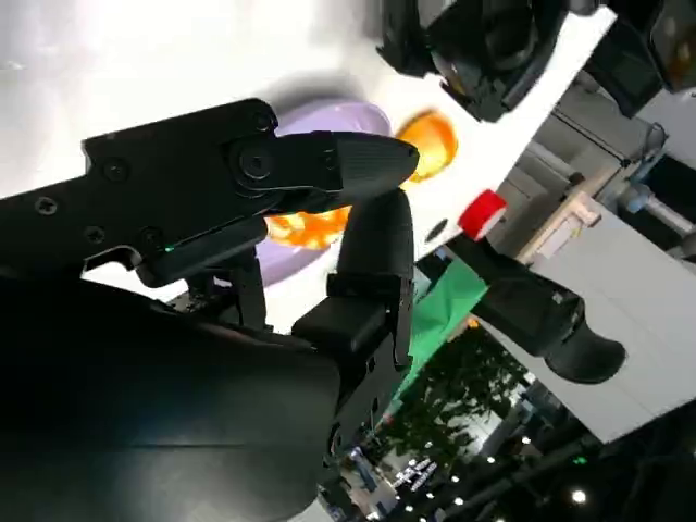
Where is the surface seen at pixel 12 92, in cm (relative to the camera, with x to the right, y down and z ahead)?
(-14.2, -7.3, 17.8)

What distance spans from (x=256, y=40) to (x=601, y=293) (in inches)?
101.37

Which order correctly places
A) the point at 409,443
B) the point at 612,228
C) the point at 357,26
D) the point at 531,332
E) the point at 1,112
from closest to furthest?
1. the point at 1,112
2. the point at 357,26
3. the point at 531,332
4. the point at 612,228
5. the point at 409,443

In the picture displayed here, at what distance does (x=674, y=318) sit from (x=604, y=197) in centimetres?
73.1

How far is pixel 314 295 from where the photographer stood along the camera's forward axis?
58.7cm

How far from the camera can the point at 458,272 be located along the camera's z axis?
49.06 inches

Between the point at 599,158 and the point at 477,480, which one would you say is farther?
the point at 477,480

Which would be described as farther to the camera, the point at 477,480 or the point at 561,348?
the point at 477,480

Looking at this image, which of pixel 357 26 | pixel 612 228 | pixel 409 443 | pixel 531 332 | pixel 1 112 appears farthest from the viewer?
pixel 409 443

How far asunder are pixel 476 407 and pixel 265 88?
4.29 meters

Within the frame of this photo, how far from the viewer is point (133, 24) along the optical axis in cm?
19.0

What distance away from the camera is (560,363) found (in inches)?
57.82

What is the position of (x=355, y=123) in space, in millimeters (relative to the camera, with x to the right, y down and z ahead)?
(5, -117, 351)

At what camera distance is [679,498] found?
10.636ft

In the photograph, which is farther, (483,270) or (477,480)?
(477,480)

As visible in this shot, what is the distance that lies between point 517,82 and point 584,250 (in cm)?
237.1

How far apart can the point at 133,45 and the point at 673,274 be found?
2.65 metres

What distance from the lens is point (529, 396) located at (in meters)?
4.58

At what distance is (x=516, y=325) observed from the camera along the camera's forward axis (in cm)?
147.5

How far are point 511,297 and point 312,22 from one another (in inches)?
55.56

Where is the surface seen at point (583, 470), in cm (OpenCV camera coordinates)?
(239.6, 210.2, 430.4)

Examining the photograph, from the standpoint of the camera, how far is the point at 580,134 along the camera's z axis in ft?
7.70

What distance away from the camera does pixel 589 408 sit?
2581 mm
